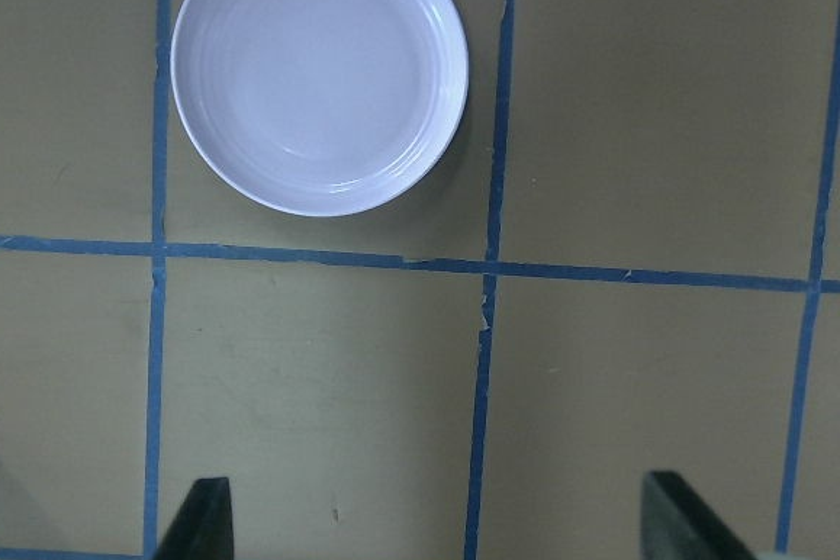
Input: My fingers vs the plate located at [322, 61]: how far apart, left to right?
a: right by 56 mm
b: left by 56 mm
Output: b
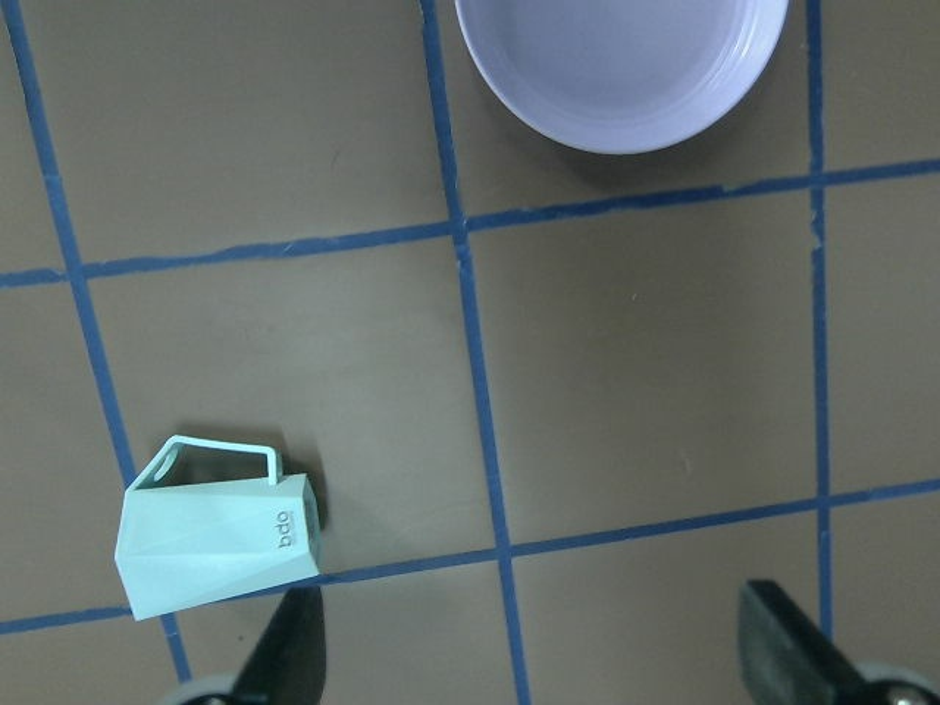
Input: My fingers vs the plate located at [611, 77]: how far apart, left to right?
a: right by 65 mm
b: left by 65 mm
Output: a
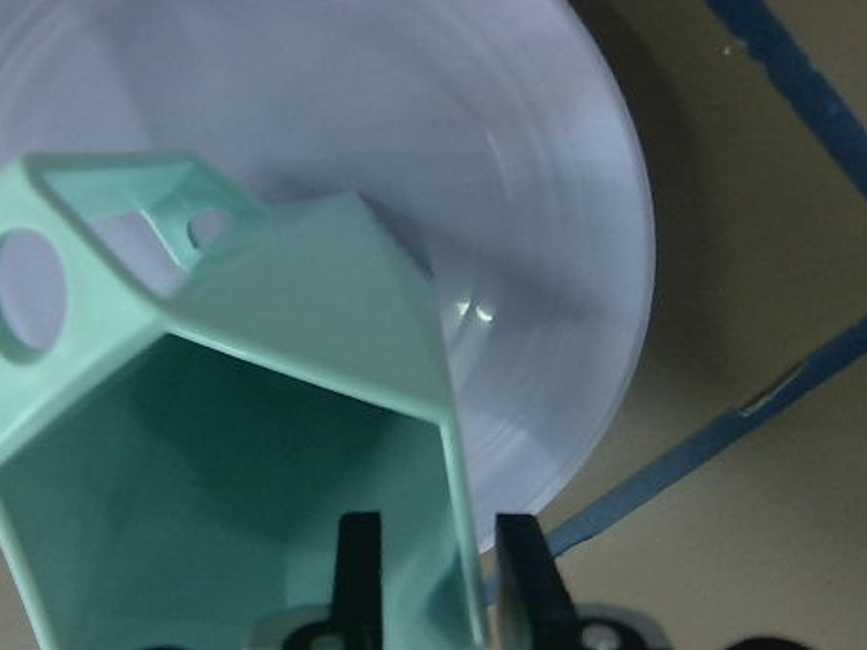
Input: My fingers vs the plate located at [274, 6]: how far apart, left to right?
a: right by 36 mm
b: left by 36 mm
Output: b
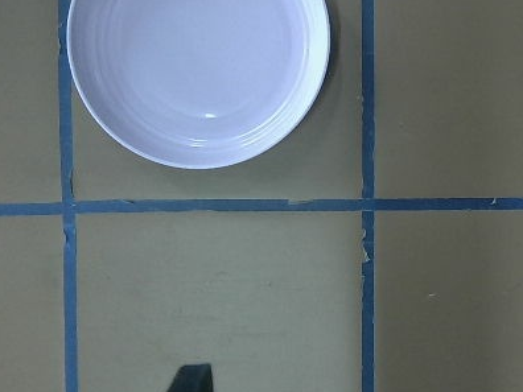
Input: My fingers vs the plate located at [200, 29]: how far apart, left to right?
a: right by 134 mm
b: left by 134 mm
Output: b
